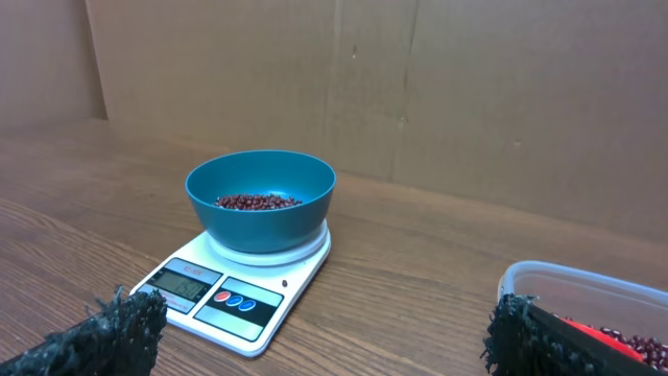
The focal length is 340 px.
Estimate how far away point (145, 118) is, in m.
0.87
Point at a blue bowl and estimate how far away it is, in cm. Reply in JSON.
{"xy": [288, 173], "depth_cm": 46.4}
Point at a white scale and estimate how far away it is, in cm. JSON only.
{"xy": [231, 290], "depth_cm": 33.4}
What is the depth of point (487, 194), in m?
0.58
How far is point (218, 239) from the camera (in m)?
0.35
